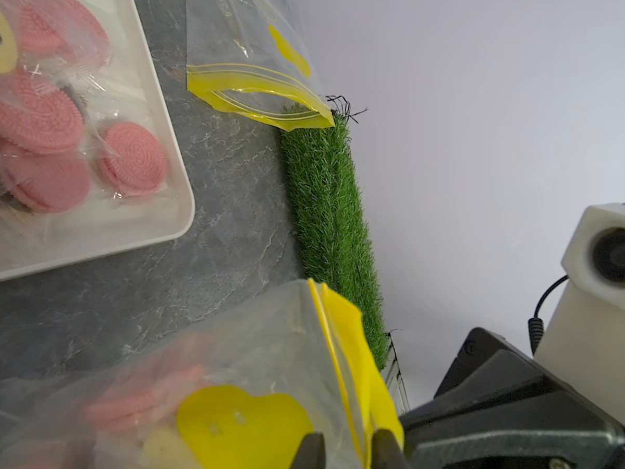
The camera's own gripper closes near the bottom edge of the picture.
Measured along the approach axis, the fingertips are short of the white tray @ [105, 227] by 5.4 in.
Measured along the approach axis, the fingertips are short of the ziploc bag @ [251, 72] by 11.9 in.
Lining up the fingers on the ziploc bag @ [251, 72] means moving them 3.3 in to the left and 3.2 in up.
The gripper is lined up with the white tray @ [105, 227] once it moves 5.7 in to the left and 0.2 in up.
